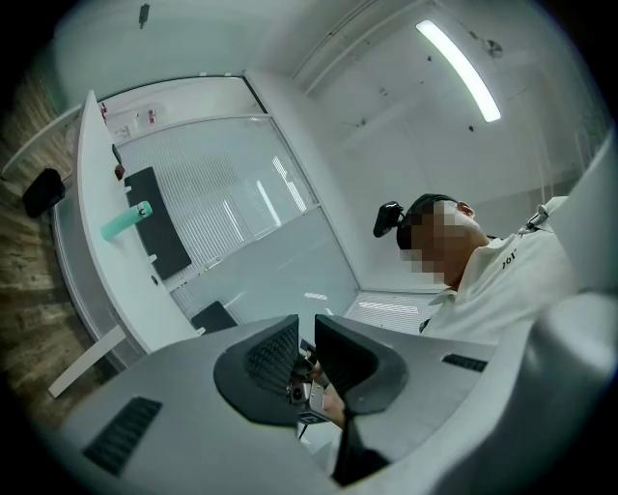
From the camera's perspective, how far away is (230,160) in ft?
3.641

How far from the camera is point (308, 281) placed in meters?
1.424

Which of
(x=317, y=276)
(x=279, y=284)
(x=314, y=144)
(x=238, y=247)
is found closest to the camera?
(x=238, y=247)

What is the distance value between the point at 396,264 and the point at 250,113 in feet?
8.762

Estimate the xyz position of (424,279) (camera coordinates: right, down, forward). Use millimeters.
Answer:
(1356, 409, 1422)

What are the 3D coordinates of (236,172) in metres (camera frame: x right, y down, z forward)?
(-0.636, -0.639, 1.134)

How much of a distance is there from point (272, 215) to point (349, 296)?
1.331m

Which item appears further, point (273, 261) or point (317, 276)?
point (317, 276)

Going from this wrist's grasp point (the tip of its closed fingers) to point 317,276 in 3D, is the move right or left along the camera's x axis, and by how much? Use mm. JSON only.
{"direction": "right", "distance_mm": 84}

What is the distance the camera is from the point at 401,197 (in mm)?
1968

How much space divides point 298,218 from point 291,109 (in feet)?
5.457

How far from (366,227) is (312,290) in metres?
1.318

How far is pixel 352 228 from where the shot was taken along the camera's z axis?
76.32 inches

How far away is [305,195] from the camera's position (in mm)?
1566

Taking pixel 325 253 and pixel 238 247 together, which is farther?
pixel 325 253

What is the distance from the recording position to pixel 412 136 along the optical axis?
59.78 inches

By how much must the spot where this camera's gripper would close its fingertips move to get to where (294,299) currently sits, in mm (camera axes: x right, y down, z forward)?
(-140, 449, 1191)

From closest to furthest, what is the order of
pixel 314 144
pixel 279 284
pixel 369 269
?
pixel 279 284 → pixel 314 144 → pixel 369 269

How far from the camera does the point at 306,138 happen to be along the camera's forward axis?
1.691m

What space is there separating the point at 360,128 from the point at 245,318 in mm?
2913

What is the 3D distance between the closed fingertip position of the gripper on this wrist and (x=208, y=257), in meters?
1.101

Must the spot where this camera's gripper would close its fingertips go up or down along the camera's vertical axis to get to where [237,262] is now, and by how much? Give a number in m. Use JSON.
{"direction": "down", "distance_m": 0.081}

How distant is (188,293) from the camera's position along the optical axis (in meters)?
0.813

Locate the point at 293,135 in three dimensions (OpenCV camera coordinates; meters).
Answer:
(-0.189, -1.356, 1.561)

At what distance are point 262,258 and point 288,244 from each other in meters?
0.287

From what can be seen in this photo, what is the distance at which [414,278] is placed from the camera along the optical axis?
1.524 meters
